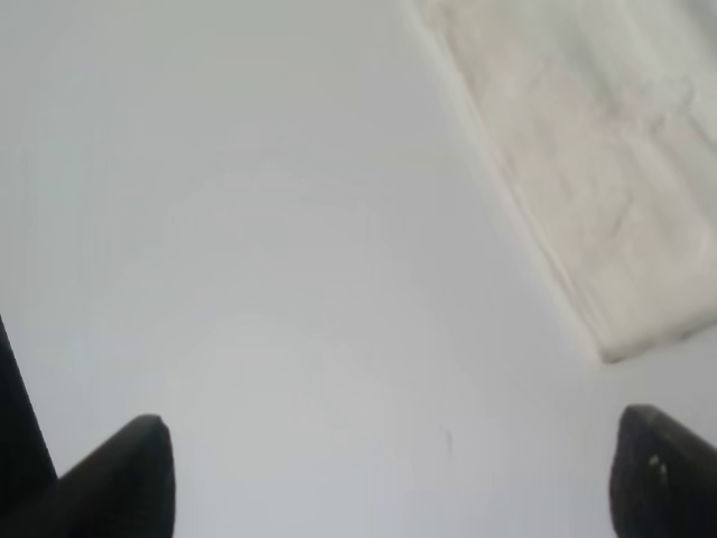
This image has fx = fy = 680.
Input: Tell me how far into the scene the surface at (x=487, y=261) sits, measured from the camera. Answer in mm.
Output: 348 millimeters
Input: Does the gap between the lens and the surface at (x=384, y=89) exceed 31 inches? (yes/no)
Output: no
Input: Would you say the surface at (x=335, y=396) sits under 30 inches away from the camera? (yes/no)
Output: yes
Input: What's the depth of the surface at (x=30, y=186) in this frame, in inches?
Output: 17.3 inches
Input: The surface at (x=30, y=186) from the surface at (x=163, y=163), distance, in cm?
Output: 9.5 centimeters
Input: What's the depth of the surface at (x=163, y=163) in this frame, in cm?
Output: 41.4 centimeters
